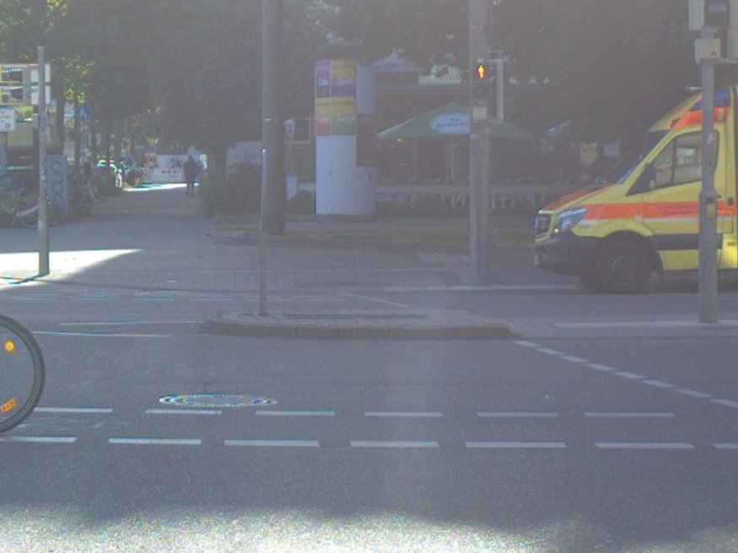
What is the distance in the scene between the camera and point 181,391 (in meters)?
19.7

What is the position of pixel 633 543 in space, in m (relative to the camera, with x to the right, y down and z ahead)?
(1.13, 1.13, 12.47)

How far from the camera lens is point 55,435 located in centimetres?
1677

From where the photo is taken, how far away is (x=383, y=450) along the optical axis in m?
16.3

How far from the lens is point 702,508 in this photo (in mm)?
13909

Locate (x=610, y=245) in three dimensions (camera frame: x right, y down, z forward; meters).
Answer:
(3.11, -0.39, 37.54)

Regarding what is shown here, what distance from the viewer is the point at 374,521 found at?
13.1m

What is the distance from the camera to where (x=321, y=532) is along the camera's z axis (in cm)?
1265

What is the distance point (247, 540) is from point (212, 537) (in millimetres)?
284

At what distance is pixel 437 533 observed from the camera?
41.8 feet

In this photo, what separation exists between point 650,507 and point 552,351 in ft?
30.5

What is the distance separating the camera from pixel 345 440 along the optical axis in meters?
16.7

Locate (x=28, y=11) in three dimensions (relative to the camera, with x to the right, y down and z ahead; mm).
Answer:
(-9288, -7184, 78718)

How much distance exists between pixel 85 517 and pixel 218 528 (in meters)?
0.67

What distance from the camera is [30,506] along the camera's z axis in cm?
1340
